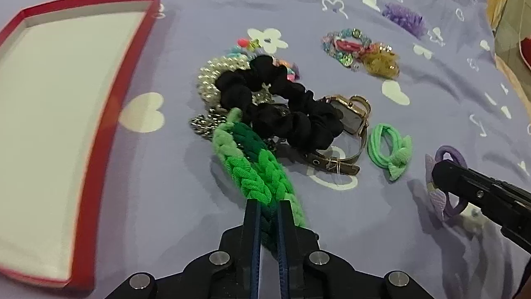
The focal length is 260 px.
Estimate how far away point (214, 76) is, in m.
0.196
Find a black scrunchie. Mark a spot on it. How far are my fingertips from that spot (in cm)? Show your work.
Where the fingertips would meet: at (266, 209), depth ≈ 13.1 cm
Black scrunchie: at (312, 124), depth ≈ 16.3 cm
Forward = object depth − fingertip depth = 16.3 − 13.1 = 3.2 cm
Right of the fingertips ≈ 2.9 cm
Down from the fingertips ≈ -4.6 cm
Straight-line distance = √(forward² + right² + down²) = √(3.2² + 2.9² + (-4.6)²) = 6.3 cm
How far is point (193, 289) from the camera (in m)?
0.064
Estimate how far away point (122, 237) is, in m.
0.120
